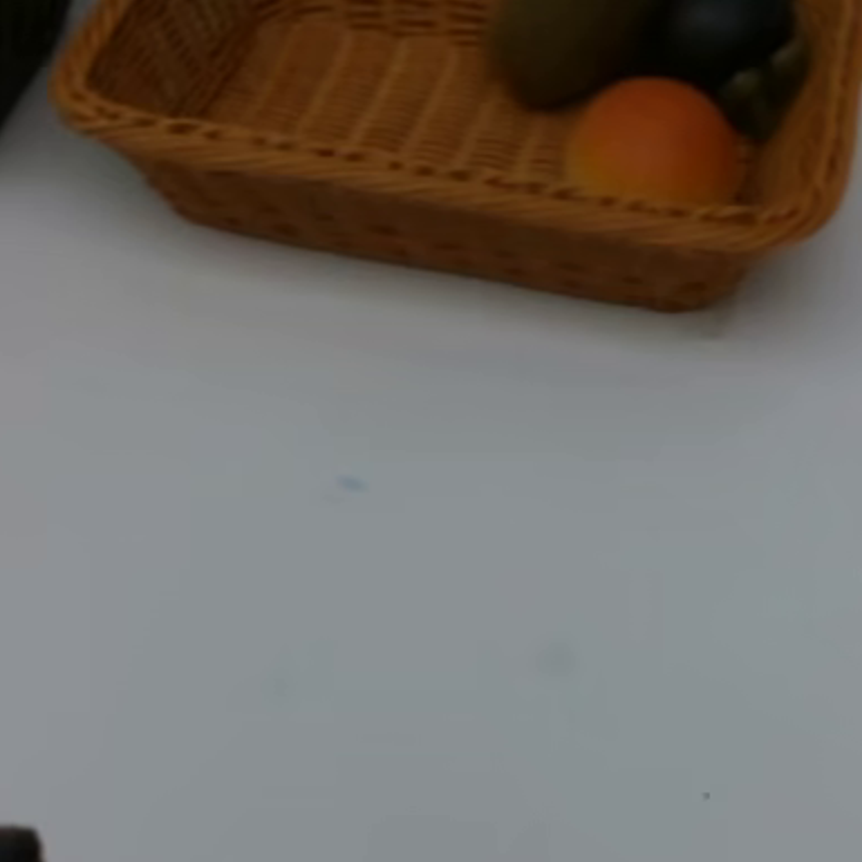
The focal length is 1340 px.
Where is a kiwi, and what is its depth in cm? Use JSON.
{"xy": [558, 45], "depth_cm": 57.9}
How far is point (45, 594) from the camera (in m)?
0.46
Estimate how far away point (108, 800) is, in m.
0.41
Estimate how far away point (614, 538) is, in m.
0.48
